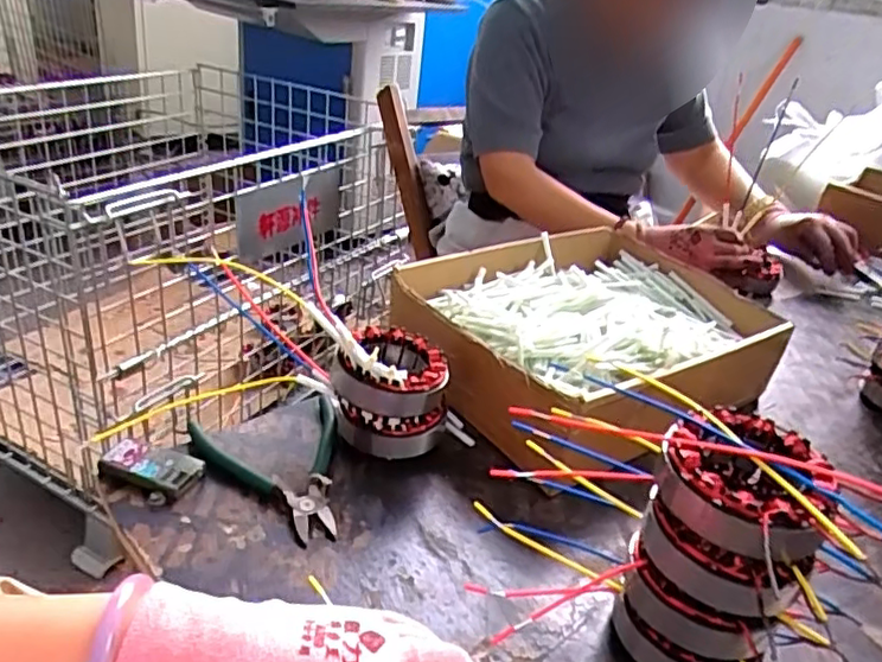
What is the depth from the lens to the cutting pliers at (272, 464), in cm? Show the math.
Opposite edges: (304, 398), (304, 547)
True size across the view ≈ 11.3 cm
Size in pixels = 547 − 398 = 149 px
Focal length ≈ 710 px
Distance = focal length × true size / size in pixels = 710 × 11.3 / 149 = 53.8 cm
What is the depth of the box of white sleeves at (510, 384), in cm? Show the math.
Opposite edges: (448, 391), (792, 323)
True size across the view ≈ 34.1 cm
Size in pixels = √((792 − 448)² + (391 − 323)²) = 351 px
Distance = focal length × true size / size in pixels = 710 × 34.1 / 351 = 69.0 cm
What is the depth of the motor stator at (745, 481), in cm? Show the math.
Opposite edges: (657, 463), (825, 463)
True size across the view ≈ 8.9 cm
Size in pixels = 825 − 657 = 168 px
Distance = focal length × true size / size in pixels = 710 × 8.9 / 168 = 37.6 cm
